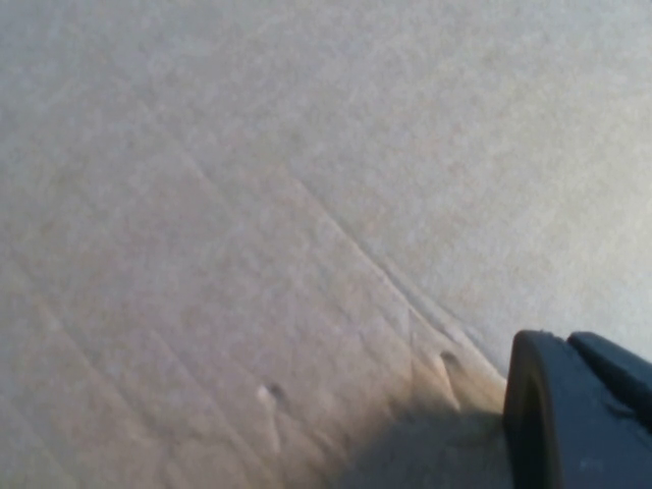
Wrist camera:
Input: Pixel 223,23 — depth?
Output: About 157 millimetres.
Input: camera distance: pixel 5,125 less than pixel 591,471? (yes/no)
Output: No.
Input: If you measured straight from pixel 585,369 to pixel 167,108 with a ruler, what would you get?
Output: About 105 millimetres.
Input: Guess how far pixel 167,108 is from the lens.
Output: About 147 millimetres.
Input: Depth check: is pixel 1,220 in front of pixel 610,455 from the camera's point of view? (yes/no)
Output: No.
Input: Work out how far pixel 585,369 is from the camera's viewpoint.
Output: About 101 millimetres.
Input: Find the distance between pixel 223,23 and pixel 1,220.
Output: About 71 millimetres.
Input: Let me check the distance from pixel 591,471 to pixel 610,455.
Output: About 5 millimetres.
